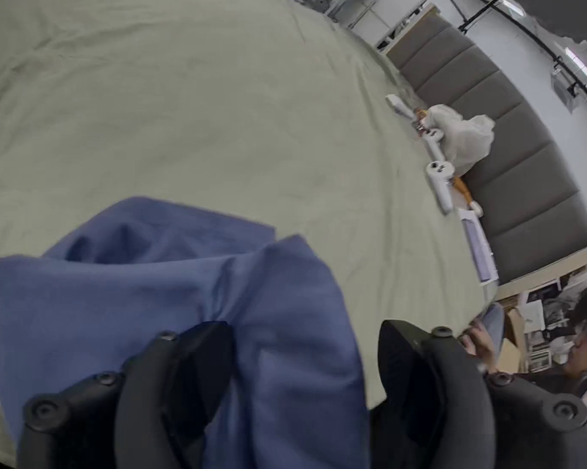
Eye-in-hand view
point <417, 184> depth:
16.8 in.
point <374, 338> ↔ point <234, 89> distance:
12.7 in.
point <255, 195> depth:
8.4 in.
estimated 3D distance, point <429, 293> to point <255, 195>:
10.8 in.
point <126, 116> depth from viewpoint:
6.5 in.
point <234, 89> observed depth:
9.9 in.
